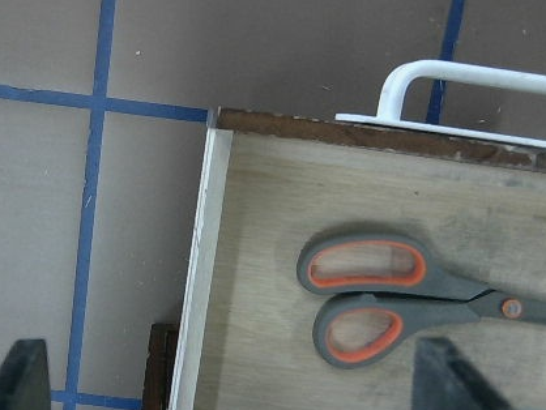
Operator: is the white handle at (439,69) on the gripper's right side
Answer yes or no.
Robot: yes
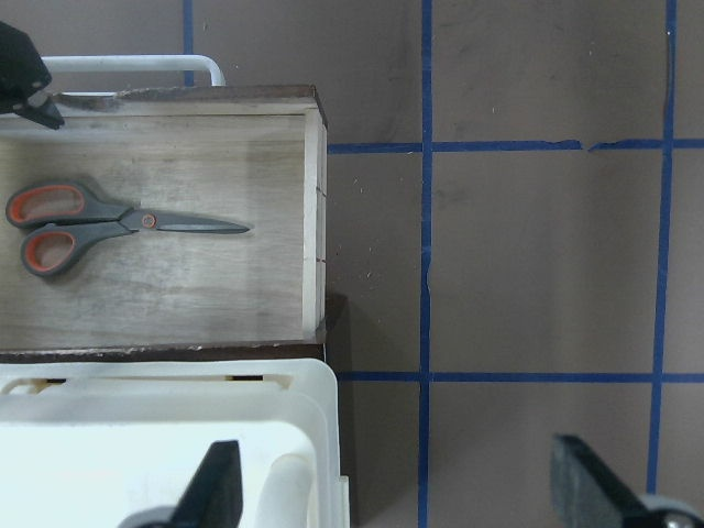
Operator: is the scissors on the gripper's right side
Answer yes or no.
Robot: no
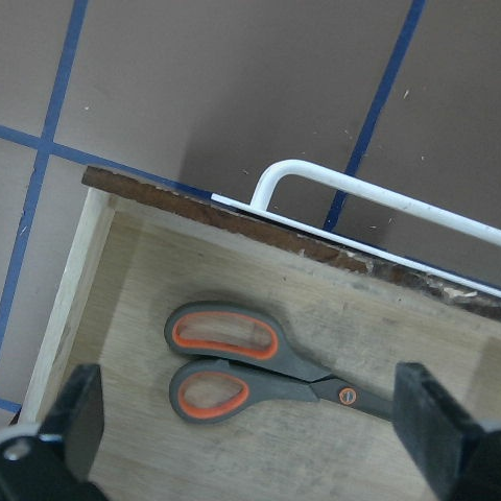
Operator: is the scissors on the gripper's right side
Answer yes or no.
Robot: no
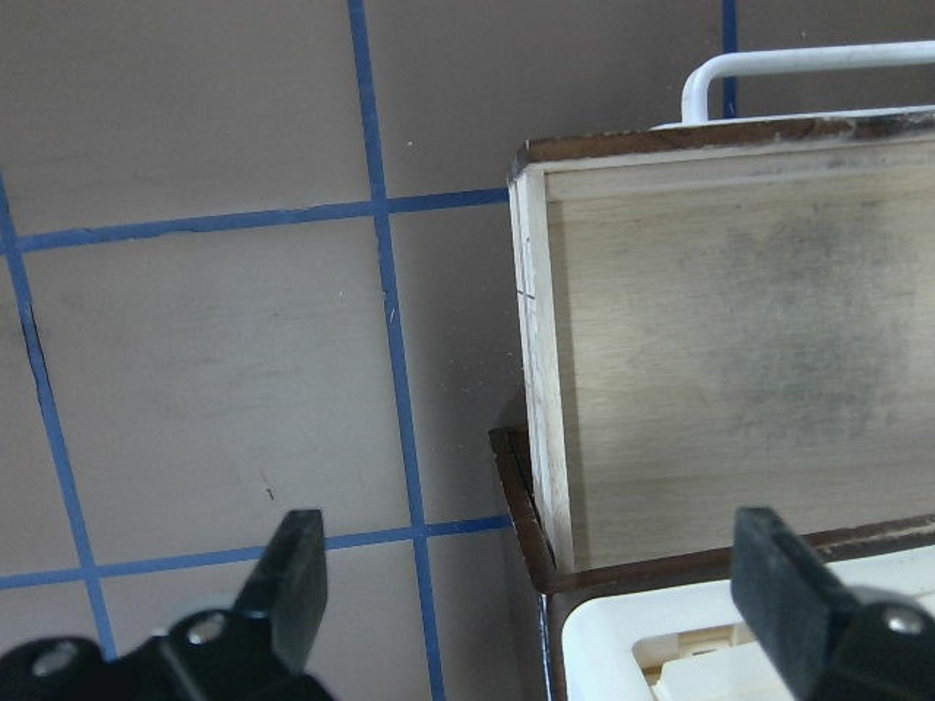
Operator: is the white handle on the gripper's right side
Answer yes or no.
Robot: yes
